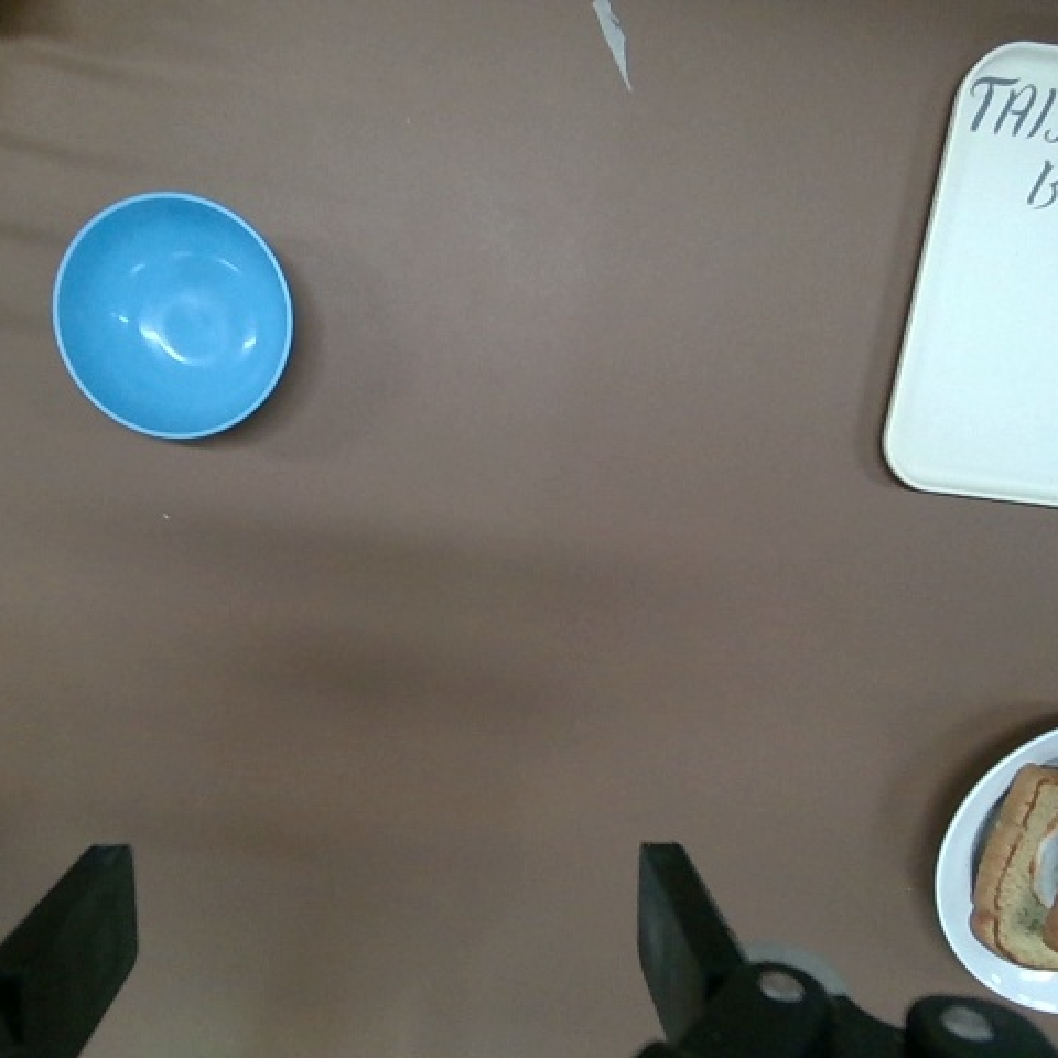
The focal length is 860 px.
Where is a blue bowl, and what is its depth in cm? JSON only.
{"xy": [175, 309], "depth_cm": 51.3}
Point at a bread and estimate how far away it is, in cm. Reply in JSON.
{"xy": [1006, 915], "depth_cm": 56.6}
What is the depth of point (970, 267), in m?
0.524
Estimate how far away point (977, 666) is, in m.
0.572
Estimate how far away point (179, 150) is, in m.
0.508
